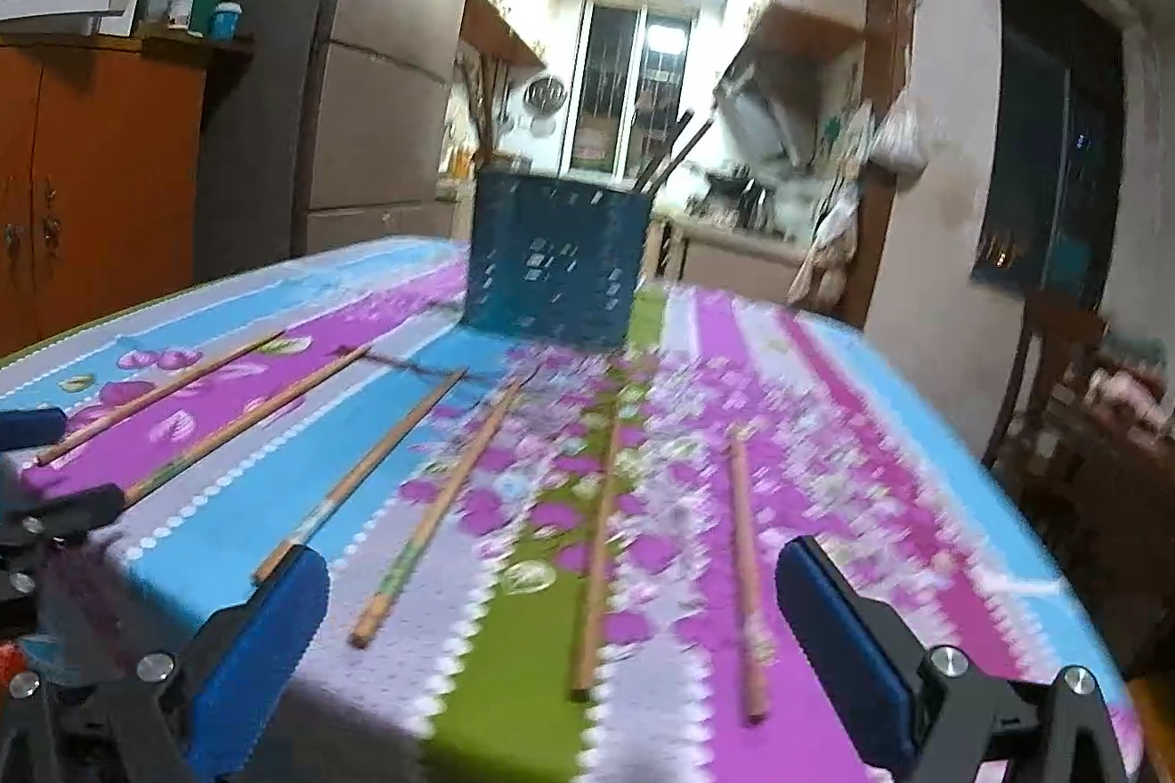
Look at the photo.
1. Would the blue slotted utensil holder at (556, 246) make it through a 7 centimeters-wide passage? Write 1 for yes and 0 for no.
0
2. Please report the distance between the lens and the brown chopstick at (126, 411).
24.6 centimeters
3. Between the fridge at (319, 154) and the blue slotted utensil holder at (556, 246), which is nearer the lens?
the blue slotted utensil holder
